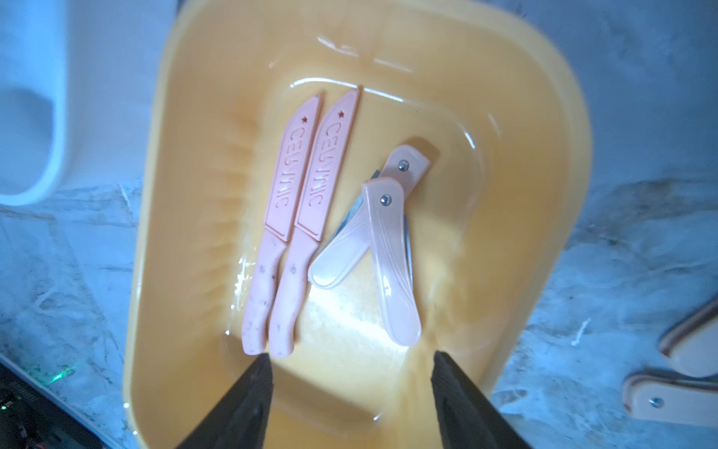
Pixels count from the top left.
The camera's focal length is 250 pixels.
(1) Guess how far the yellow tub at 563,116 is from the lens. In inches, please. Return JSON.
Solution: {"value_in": 3.1}
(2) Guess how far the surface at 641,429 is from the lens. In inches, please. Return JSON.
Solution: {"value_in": 5.8}
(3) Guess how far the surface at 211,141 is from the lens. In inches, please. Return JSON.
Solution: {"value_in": 5.1}
